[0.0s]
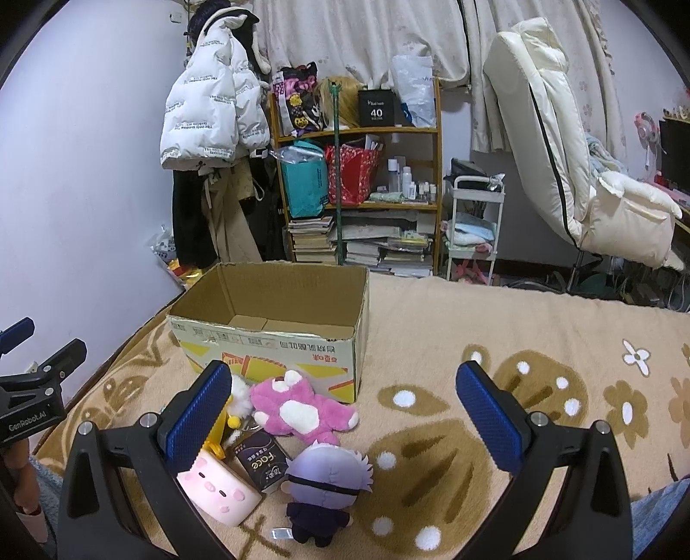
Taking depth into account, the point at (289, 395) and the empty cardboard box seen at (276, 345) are 5.6 cm apart.
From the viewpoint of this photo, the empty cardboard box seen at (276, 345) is 26.0 cm away.
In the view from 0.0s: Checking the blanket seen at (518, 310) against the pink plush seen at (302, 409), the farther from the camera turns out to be the blanket.
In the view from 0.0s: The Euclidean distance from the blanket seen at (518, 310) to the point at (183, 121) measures 107.3 cm.
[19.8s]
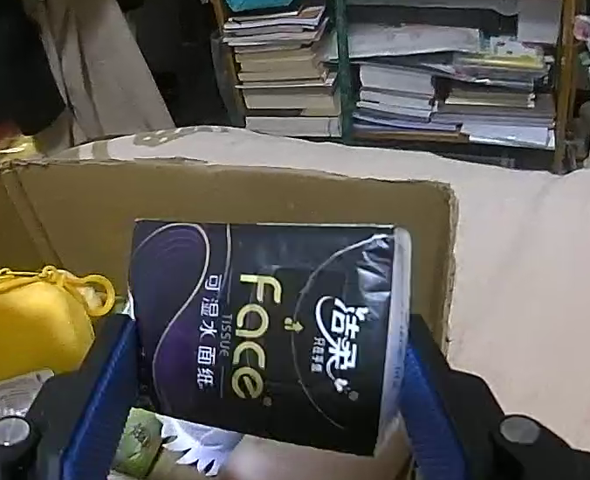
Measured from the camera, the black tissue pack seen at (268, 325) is 10.7 cm away.
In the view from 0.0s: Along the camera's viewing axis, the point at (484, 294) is 47.2 cm out.
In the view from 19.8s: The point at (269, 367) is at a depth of 10.6 cm.
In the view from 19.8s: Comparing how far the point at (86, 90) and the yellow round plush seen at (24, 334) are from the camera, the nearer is the yellow round plush seen at (24, 334).
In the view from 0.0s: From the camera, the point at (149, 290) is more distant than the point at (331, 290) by 67.1 cm.
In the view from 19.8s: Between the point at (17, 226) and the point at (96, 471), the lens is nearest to the point at (96, 471).
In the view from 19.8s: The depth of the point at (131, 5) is 101.0 cm.
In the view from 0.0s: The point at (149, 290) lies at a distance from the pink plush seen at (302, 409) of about 122.0 cm.
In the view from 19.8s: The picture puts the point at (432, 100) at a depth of 100.7 cm.
